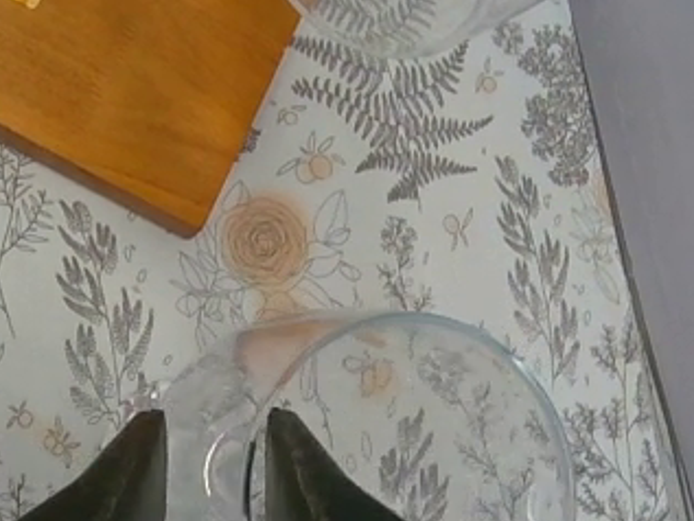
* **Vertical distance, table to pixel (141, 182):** 0.020 metres
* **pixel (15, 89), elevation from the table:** 0.020 metres
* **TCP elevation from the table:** 0.185 metres
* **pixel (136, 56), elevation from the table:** 0.020 metres
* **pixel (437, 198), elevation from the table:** 0.000 metres
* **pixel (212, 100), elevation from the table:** 0.021 metres
